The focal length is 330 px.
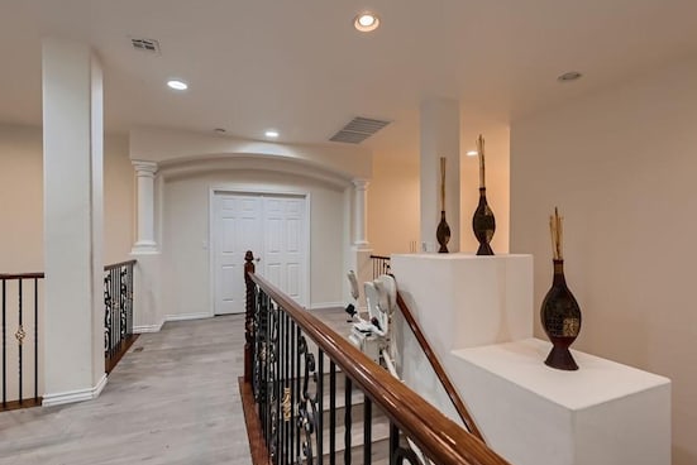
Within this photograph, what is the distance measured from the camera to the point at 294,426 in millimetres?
1324

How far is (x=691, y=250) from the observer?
274 cm

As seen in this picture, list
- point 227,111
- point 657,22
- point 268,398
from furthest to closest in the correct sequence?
point 227,111 → point 657,22 → point 268,398

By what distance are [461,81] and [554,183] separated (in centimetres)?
170

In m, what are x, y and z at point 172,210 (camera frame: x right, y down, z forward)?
(-2.60, -0.32, 4.80)

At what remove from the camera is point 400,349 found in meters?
2.66

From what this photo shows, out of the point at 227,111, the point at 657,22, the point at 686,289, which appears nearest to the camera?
the point at 657,22

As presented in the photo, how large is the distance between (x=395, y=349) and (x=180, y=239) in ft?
12.1

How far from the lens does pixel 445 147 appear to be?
344 centimetres

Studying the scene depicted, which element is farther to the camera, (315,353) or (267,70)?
(315,353)

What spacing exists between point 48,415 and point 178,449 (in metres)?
1.07

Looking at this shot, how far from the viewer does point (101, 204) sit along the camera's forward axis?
2.61 metres

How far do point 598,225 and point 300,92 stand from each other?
10.8 ft

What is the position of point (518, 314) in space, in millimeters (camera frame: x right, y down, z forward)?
(1162, 564, 2249)

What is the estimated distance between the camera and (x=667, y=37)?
2.47m

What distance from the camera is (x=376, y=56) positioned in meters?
2.65

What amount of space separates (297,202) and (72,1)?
3.77 meters

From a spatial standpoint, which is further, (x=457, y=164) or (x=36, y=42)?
(x=457, y=164)

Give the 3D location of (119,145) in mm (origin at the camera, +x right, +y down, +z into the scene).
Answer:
(-3144, -1183, 4459)

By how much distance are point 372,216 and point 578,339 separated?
11.8 ft

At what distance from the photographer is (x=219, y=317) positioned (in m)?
4.91

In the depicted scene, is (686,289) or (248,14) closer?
(248,14)

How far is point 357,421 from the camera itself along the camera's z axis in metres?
2.69
